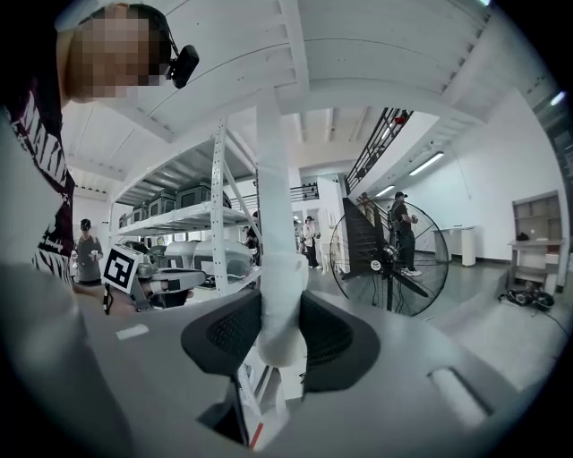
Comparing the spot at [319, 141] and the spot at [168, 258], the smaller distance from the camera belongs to the spot at [168, 258].
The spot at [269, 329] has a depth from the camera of 0.092 metres.
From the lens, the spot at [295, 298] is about 0.096 metres away.
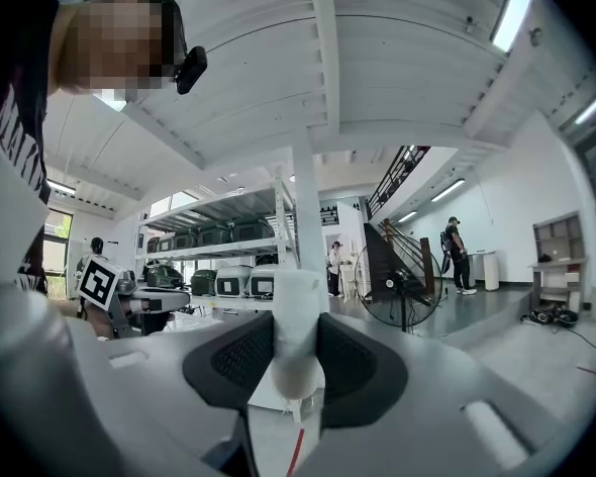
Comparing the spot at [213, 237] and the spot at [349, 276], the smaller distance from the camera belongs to the spot at [213, 237].
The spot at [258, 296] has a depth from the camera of 1.072 metres.
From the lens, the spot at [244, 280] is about 1.134 metres away.
